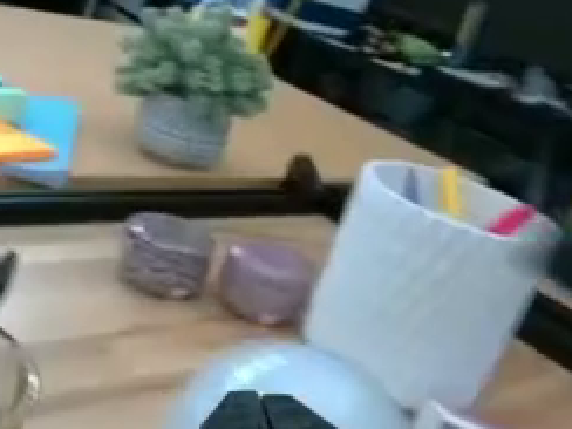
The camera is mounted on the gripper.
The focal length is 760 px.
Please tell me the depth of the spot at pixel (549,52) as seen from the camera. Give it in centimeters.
Approximately 268.5 centimeters.
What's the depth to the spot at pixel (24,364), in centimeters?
Roughly 21.5 centimeters.
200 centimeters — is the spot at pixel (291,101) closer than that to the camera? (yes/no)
yes
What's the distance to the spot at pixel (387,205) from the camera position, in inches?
Looks like 17.5 inches.
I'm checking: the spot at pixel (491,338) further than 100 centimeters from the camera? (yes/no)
no
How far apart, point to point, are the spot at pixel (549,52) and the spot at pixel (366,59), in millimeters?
About 732 millimeters.
